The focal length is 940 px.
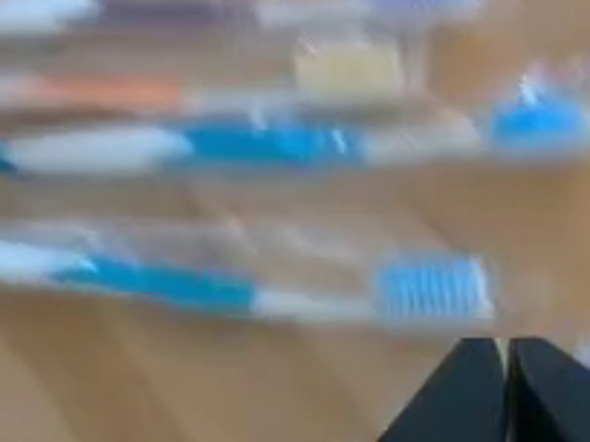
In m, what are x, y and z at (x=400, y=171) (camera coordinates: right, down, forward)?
(0.031, -0.014, 0.272)

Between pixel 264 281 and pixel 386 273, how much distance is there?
36mm

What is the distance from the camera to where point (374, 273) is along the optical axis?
0.270 m

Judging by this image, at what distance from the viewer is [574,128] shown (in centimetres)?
25.7

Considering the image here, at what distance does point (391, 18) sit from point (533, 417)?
0.206m

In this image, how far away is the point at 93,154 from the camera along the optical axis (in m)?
0.294

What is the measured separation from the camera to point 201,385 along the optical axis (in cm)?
28.0

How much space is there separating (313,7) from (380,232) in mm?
71

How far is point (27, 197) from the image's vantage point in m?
0.303

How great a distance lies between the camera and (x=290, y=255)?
0.278 meters

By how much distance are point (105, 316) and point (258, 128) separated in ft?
0.238

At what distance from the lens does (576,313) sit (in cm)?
25.2

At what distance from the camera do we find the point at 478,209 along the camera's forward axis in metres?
0.264

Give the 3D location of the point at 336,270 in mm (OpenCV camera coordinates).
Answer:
(13, 14, 273)

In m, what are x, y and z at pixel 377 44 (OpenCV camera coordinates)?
(0.025, -0.052, 0.278)

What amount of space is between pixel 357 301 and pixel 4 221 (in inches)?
4.48

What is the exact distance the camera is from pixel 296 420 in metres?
0.271
